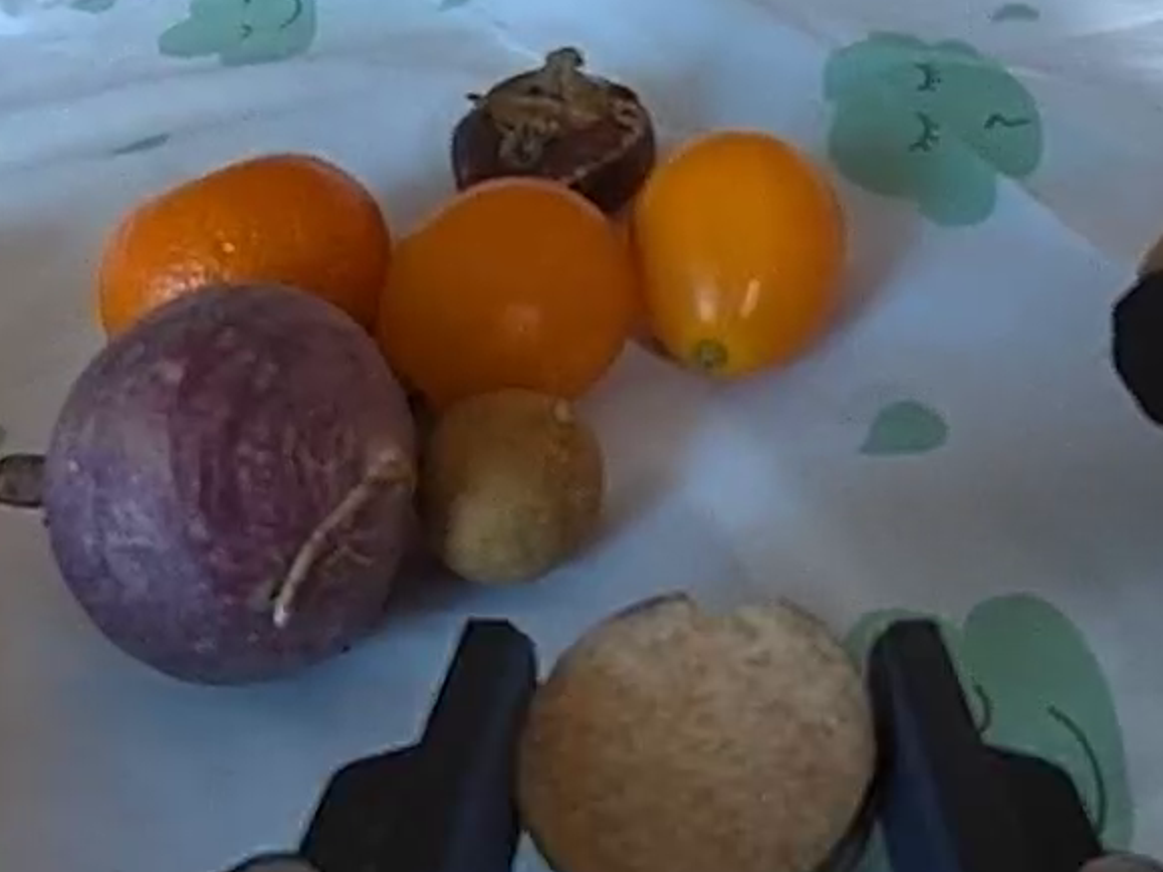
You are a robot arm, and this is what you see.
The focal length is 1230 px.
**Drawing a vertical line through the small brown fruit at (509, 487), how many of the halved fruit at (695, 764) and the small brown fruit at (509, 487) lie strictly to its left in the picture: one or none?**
none

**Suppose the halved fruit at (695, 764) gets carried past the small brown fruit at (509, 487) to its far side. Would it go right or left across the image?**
left

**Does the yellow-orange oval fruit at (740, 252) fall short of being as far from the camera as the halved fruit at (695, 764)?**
no

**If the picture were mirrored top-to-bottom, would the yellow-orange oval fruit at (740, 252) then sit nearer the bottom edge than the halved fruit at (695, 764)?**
yes

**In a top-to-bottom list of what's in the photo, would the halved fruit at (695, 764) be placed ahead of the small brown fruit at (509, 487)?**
no

